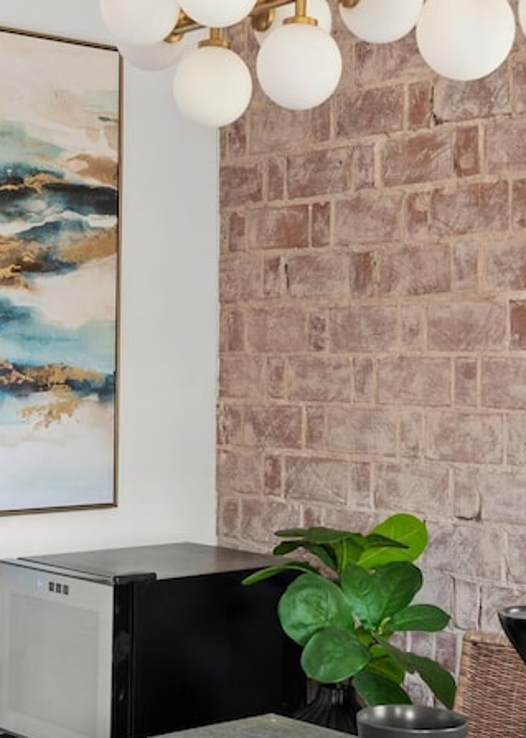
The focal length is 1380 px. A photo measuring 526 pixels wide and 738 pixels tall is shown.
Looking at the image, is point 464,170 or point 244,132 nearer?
point 464,170

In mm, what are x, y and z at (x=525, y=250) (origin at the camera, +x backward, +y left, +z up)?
(-2764, -523, 236)

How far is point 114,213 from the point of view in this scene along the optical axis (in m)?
3.26

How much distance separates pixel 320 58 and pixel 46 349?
150 centimetres

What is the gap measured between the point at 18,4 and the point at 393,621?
63.0 inches

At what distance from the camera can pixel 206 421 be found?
3452mm

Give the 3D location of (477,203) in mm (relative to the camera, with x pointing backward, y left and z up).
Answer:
(-2863, -442, 339)

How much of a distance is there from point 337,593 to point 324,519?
56 centimetres

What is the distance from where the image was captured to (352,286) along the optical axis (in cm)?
314

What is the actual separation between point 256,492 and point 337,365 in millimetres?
411

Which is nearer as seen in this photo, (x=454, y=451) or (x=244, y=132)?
(x=454, y=451)

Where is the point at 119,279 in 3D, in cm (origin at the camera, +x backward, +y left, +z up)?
(-328, 34, 21)

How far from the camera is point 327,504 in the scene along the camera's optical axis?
3.18 metres

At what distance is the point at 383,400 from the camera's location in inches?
120

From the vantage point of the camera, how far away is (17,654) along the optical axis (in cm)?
298

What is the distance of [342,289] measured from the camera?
10.4ft

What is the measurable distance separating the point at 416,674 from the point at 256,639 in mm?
355

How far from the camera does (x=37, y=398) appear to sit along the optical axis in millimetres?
3107

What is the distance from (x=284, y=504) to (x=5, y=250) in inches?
34.8

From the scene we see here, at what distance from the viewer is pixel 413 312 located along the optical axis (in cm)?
299
